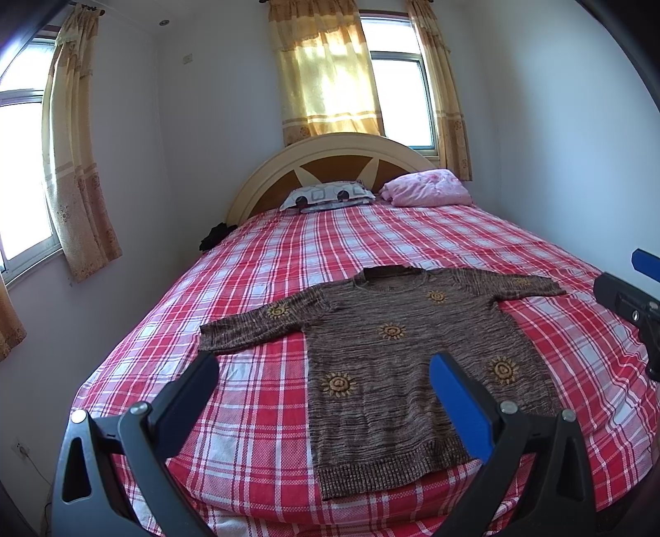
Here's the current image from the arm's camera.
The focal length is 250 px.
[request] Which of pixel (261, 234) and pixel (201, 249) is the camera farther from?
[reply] Pixel (201, 249).
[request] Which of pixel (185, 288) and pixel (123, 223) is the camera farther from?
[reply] Pixel (123, 223).
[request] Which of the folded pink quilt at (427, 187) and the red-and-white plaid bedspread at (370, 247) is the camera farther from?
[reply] The folded pink quilt.
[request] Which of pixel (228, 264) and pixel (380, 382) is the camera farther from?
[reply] Pixel (228, 264).
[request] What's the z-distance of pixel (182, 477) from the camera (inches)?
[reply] 8.9 in.
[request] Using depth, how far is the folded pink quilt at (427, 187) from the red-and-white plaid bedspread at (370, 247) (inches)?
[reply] 35.7 in.
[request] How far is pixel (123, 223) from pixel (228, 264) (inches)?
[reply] 41.0 in.
